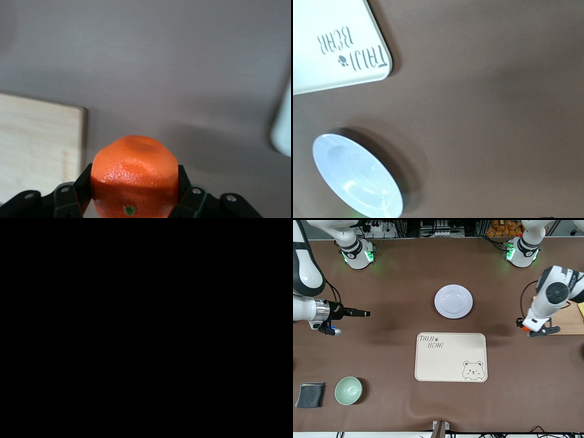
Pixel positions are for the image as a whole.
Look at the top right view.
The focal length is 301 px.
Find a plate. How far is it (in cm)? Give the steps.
Location: (356, 176)
Edge pixels: (317, 137), (398, 217)
Apparent span = sqrt((398 - 317)**2 + (217 - 137)**2) = 114 px
True span ~ 21.7 cm
Distance from the camera = focal length * true span / apparent span = 301 * 21.7 / 114 = 57.3 cm
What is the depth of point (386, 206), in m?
0.600
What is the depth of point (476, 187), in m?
0.492
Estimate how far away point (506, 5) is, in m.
0.316
